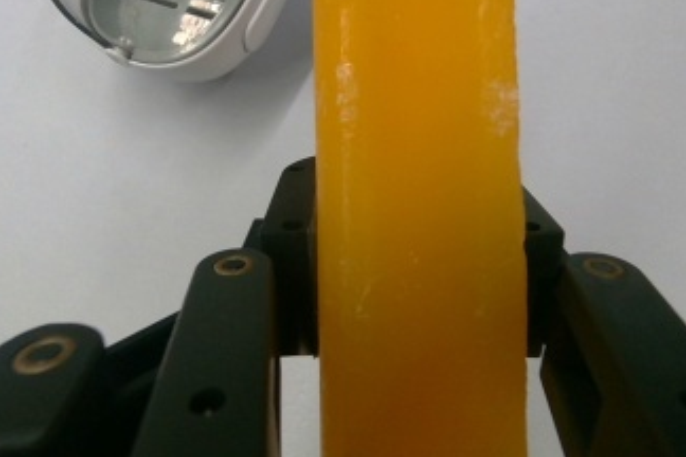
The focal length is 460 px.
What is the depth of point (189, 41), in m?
0.176
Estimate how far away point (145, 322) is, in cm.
21.8
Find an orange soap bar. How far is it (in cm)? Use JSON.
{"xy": [422, 280], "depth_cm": 7.3}
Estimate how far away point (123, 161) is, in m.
0.225
